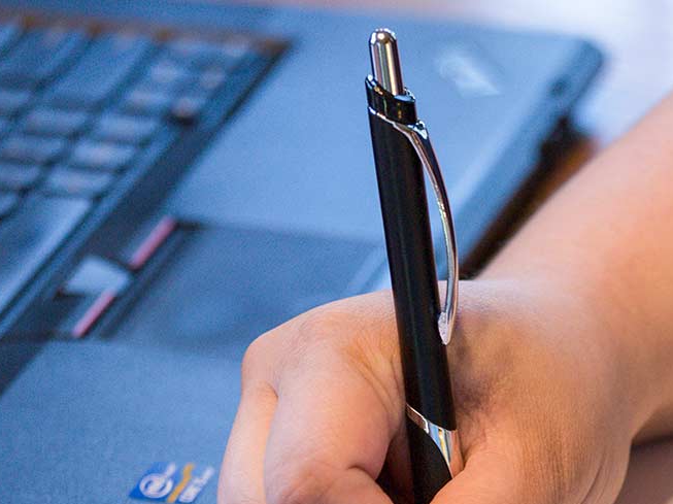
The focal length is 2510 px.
Find the distance between the pen barrel at (410, 262) and the camera.
51.1 cm
Find the distance between the black ballpoint pen at (415, 280) and the camera.
51.4 cm
